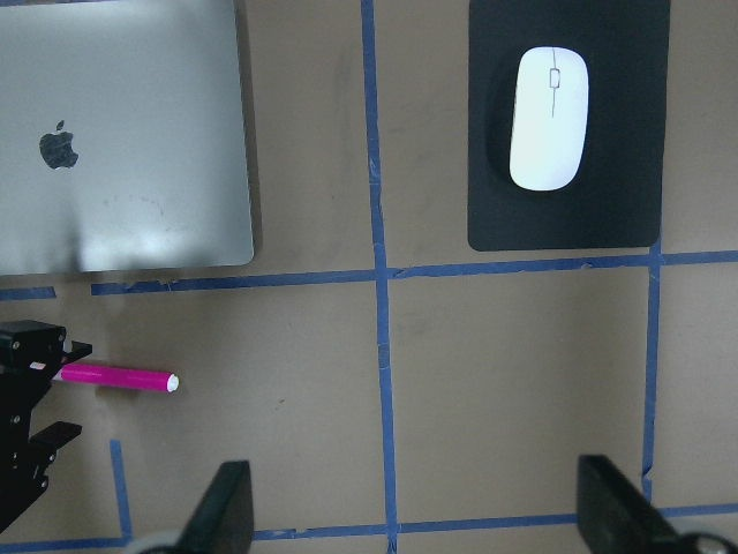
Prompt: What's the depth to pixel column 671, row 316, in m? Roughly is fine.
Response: Roughly 0.47 m.

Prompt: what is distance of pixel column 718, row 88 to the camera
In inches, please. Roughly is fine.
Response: Roughly 17 in.

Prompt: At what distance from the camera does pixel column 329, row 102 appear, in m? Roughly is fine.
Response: Roughly 0.44 m.

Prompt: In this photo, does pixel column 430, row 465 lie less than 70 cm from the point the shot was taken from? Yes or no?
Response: Yes.

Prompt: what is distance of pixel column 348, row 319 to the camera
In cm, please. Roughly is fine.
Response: Roughly 47 cm.

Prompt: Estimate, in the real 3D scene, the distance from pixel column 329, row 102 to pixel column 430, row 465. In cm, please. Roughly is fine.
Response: Roughly 33 cm.

